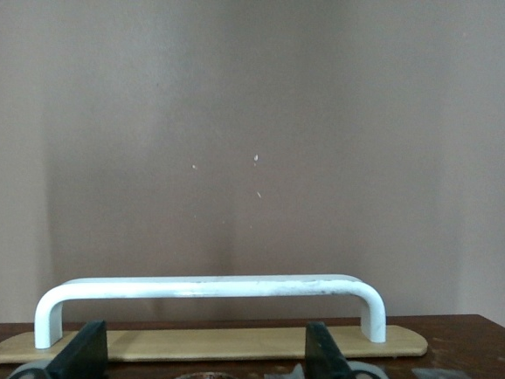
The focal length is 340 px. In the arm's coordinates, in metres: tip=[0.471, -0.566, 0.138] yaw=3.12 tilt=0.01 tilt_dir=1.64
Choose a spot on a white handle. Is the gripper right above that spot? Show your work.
White handle: pixel (247, 285)
Spot straight below the gripper: (206, 341)
Offset right in the image ≈ 0.019 m
Offset up in the image ≈ 0.027 m
Image right, in the arm's axes = (cos(yaw), sin(yaw)) = (cos(3.12), sin(3.12)) = (-1.000, 0.022)
Image up, in the arm's axes = (-sin(yaw), cos(yaw)) = (-0.022, -1.000)
Move = offset right · image right + offset up · image up = 0.019 · (-1.000, 0.022) + 0.027 · (-0.022, -1.000) = (-0.020, -0.027) m
New position = tip + move = (0.471, -0.566) + (-0.020, -0.027) = (0.451, -0.593) m
Length of the move = √((-0.020)² + (-0.027)²) = 0.034 m
Lined up (within 0.02 m)? 0.034 ≥ 0.02, so no
